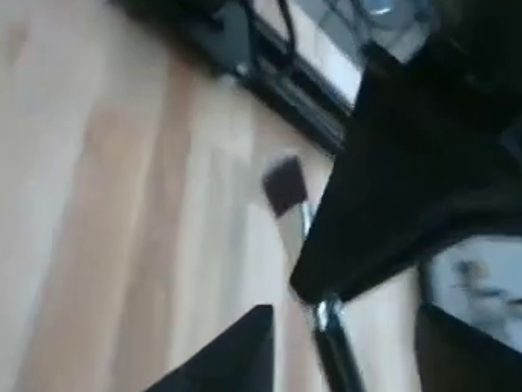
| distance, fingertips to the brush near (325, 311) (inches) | 1.6 |
